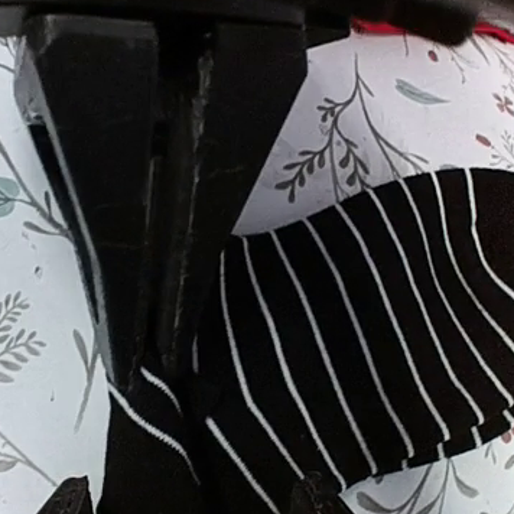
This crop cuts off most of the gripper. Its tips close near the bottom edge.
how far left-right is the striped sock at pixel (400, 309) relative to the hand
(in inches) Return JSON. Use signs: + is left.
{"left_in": -2.5}

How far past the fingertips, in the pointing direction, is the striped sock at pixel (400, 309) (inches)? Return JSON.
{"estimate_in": 2.1}

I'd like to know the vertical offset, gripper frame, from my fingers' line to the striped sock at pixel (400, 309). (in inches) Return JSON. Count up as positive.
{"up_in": 0.5}

